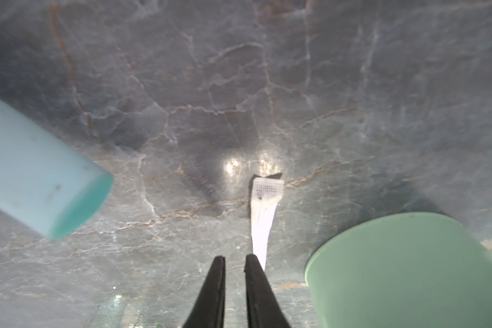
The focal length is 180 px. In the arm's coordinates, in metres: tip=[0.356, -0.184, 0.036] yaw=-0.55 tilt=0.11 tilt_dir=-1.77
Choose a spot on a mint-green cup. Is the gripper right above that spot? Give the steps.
Mint-green cup: pixel (403, 272)
Spot straight below the gripper: (230, 228)
Offset right in the image: about 0.082 m
Offset up in the image: about 0.004 m
Image right, in the arm's axes = (cos(yaw), sin(yaw)) = (cos(-0.55), sin(-0.55)) = (0.853, -0.523)
Image up, in the arm's axes = (-sin(yaw), cos(yaw)) = (0.523, 0.853)
Move = offset right * image right + offset up * image up = 0.082 * (0.853, -0.523) + 0.004 * (0.523, 0.853) = (0.072, -0.039) m
New position = tip + move = (0.356, -0.184) + (0.072, -0.039) = (0.428, -0.223) m
Distance to move = sqrt(0.072^2 + (-0.039)^2) = 0.082 m
Lined up (within 0.02 m)? 0.082 >= 0.02, so no
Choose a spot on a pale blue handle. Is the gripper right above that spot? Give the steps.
Pale blue handle: pixel (28, 173)
Spot straight below the gripper: (230, 228)
Offset right in the image: about -0.061 m
Offset up in the image: about 0.063 m
Image right, in the arm's axes = (cos(yaw), sin(yaw)) = (cos(-0.55), sin(-0.55)) = (0.853, -0.523)
Image up, in the arm's axes = (-sin(yaw), cos(yaw)) = (0.523, 0.853)
Move = offset right * image right + offset up * image up = -0.061 * (0.853, -0.523) + 0.063 * (0.523, 0.853) = (-0.019, 0.086) m
New position = tip + move = (0.356, -0.184) + (-0.019, 0.086) = (0.337, -0.098) m
Distance to move = sqrt((-0.019)^2 + 0.086^2) = 0.088 m
Lined up (within 0.02 m)? 0.088 >= 0.02, so no
